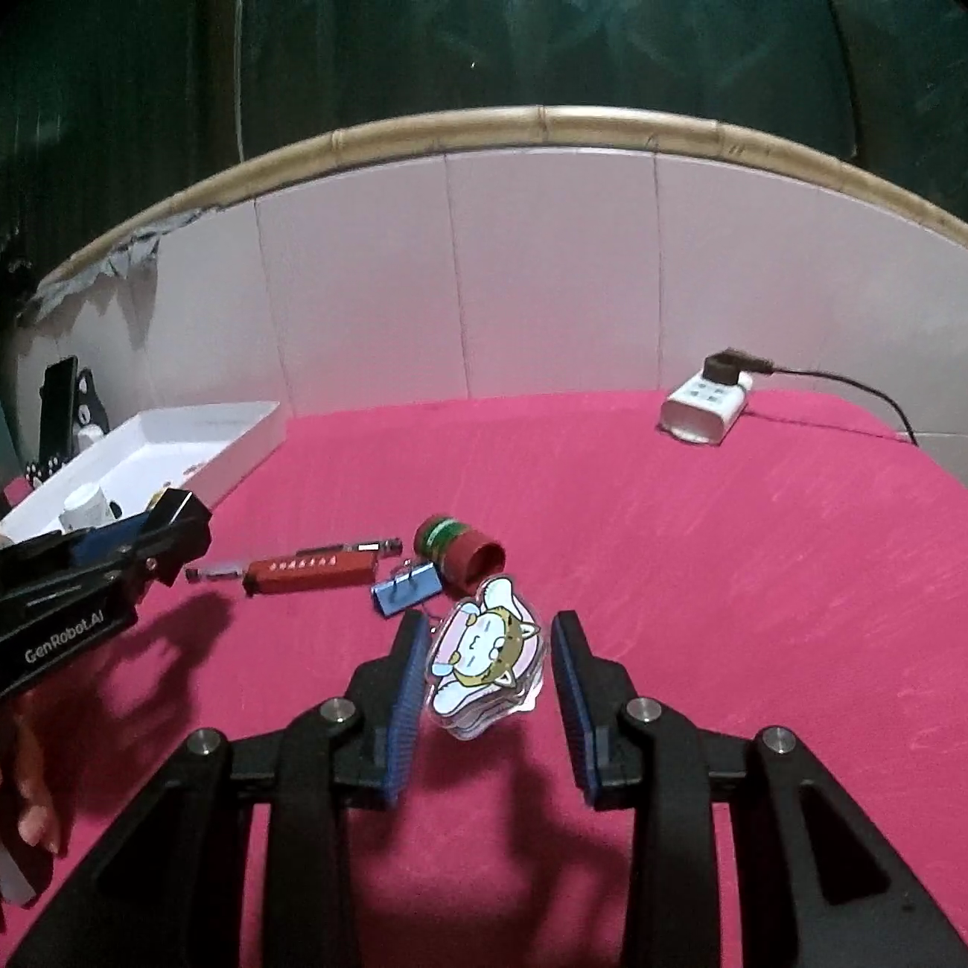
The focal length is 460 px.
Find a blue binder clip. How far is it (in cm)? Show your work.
Location: (405, 590)
Edge pixels: (375, 604), (437, 574)
Size in the image = √((437 − 375)² + (604 − 574)²) = 69 px
True size ≈ 3.4 cm
Distance = focal length × true size ÷ size in the image = 460 × 3.4 ÷ 69 = 22.7 cm
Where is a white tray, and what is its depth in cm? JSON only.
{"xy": [194, 448], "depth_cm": 42.1}
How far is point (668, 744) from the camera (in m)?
0.064
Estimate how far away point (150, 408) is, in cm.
45.6
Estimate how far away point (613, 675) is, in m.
0.087
